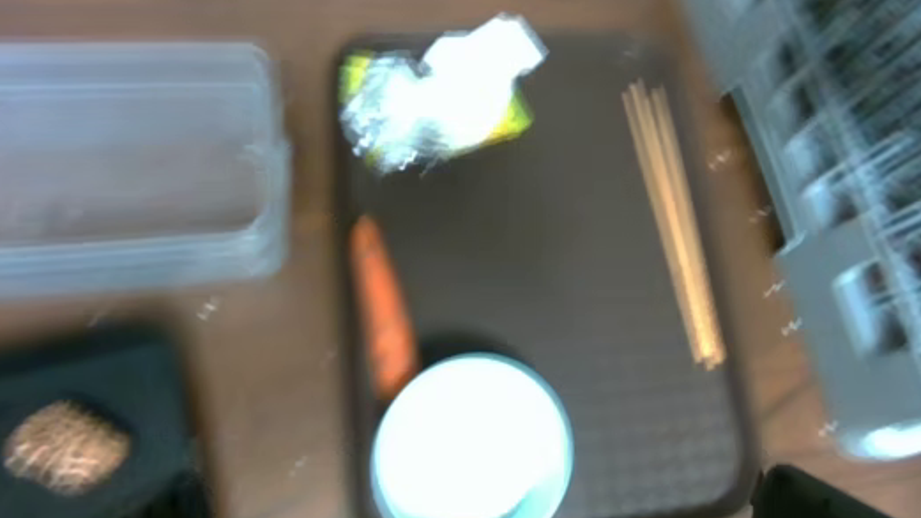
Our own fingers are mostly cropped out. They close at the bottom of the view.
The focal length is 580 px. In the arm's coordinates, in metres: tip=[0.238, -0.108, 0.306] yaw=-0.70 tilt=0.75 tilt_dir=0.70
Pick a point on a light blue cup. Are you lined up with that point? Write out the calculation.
Light blue cup: at (472, 444)
Spot straight below the gripper: (413, 468)
Gap right in the picture: about 0.039 m
Gap up in the picture: about 0.016 m
Picture right, in the arm's axes = (cos(yaw), sin(yaw)) = (cos(-0.70), sin(-0.70)) = (0.765, -0.644)
Picture up, in the arm's axes = (-sin(yaw), cos(yaw)) = (0.644, 0.765)
Move = gap right * picture right + gap up * picture up = 0.039 * (0.765, -0.644) + 0.016 * (0.644, 0.765) = (0.040, -0.013) m
Target = tip + move = (0.238, -0.108) + (0.040, -0.013) = (0.278, -0.121) m
Length of the move = sqrt(0.040^2 + (-0.013)^2) = 0.042 m
Lined up (within 0.02 m)? 0.042 >= 0.02, so no
